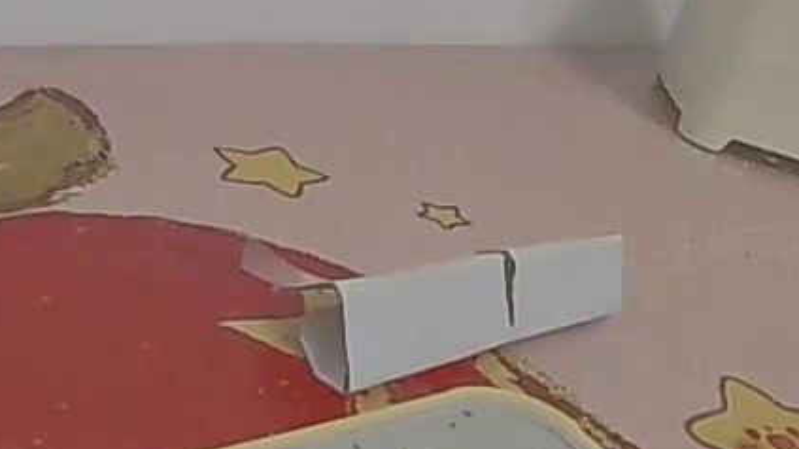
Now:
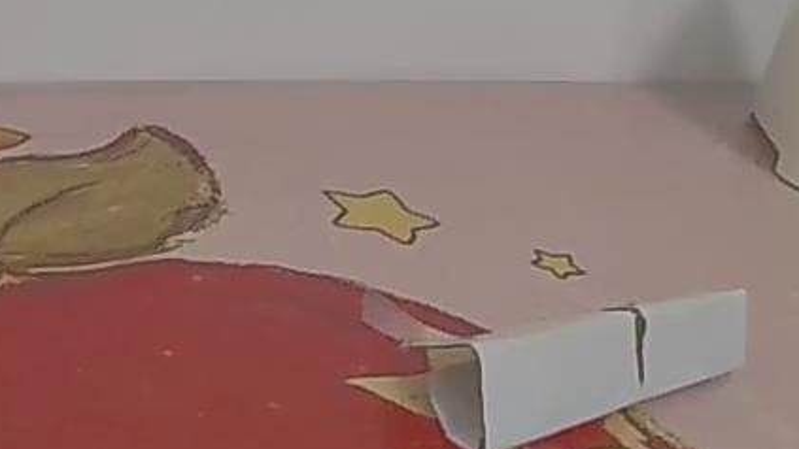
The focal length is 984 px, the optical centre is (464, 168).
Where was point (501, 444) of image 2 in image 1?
[366, 380]
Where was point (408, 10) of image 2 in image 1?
out of view
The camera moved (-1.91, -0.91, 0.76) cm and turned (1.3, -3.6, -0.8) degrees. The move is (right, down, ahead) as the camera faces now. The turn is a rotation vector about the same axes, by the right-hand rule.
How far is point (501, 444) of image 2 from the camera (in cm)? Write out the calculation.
In image 1: (366, 380)
Lens distortion: small
With the camera's turn undone = (366, 380) rotated by (-1.3, 3.6, 0.8) degrees = (425, 402)
Shift in x = 425 - 501 = -76 px
Pixels from centre = 425 - 464 = -39 px
Depth = (focal length · move right - pixels from centre · move ahead) / shift = (984 · (-1.91) - (-39) · 0.76) / (-76) = (-1879.44 - (-29.64)) / (-76) = -1849.8 / (-76) = 24.3 cm
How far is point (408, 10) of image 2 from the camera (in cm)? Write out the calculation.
In image 1: out of view, so can't triangulate
Estimated depth ≈ 48.5 cm
